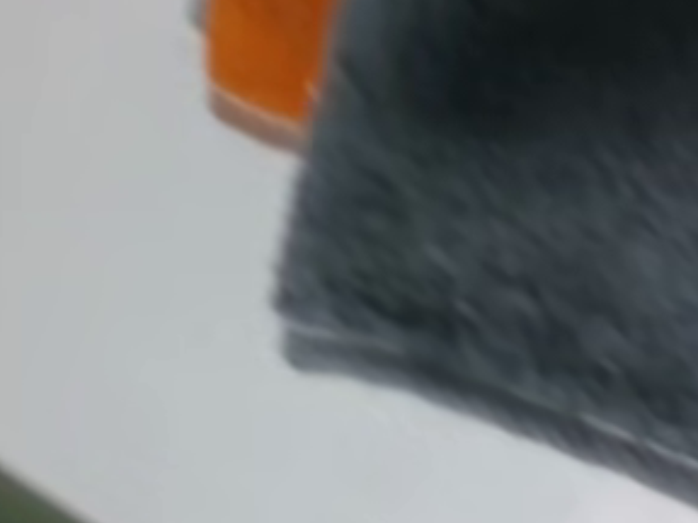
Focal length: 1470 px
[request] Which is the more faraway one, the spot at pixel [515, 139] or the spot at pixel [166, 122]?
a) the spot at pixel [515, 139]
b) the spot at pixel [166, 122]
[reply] b) the spot at pixel [166, 122]
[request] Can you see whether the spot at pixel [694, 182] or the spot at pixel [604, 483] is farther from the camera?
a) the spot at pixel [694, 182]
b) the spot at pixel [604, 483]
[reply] b) the spot at pixel [604, 483]
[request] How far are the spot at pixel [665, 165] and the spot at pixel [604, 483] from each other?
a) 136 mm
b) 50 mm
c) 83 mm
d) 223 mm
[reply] b) 50 mm
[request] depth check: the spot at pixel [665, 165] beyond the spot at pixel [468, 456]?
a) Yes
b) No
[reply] b) No
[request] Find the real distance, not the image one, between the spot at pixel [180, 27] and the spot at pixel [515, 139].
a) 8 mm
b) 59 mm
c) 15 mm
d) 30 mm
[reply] b) 59 mm
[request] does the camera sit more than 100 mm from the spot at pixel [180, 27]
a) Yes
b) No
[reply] a) Yes
